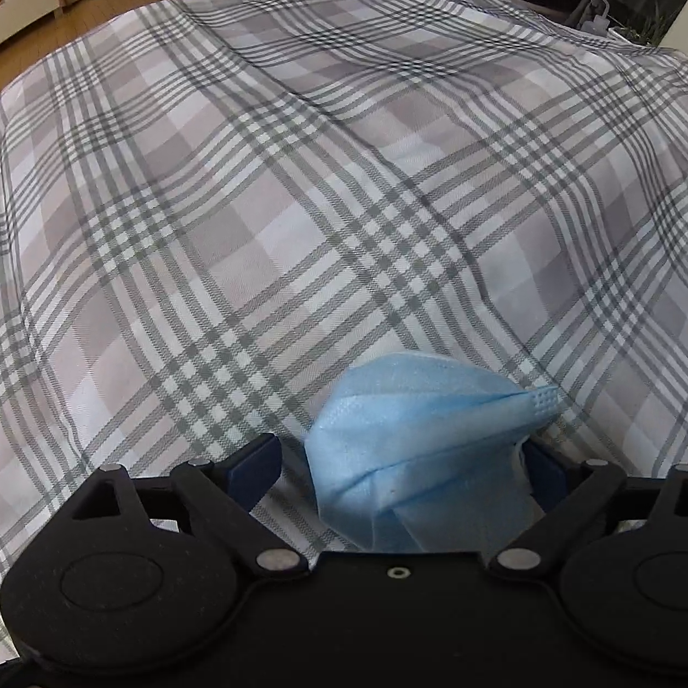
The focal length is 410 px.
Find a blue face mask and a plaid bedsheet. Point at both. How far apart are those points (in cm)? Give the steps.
Blue face mask: pixel (413, 452), depth ≈ 10.7 cm
Plaid bedsheet: pixel (224, 200), depth ≈ 16.3 cm
Gap across the image ≈ 12.5 cm
Depth gap = 16.3 − 10.7 = 5.6 cm
Distance = √(gap across the image² + depth gap²) = √(12.5² + 5.6²) = 13.7 cm
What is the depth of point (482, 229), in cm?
17.0
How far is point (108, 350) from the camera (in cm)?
13.8
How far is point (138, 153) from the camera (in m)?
0.17
